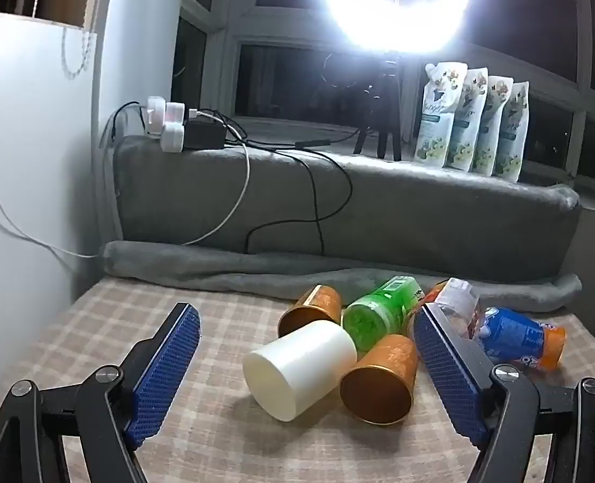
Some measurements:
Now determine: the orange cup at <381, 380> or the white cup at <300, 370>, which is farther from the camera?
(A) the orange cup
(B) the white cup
(A)

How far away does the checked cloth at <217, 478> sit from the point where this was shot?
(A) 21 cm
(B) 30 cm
(A)

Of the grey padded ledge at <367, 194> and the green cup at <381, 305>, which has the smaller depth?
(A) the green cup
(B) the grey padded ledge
(A)

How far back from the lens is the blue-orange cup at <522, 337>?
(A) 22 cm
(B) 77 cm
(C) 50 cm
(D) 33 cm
(D)

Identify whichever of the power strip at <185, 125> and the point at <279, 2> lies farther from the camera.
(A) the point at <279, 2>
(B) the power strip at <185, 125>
(A)

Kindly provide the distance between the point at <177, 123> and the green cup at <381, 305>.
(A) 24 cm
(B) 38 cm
(B)

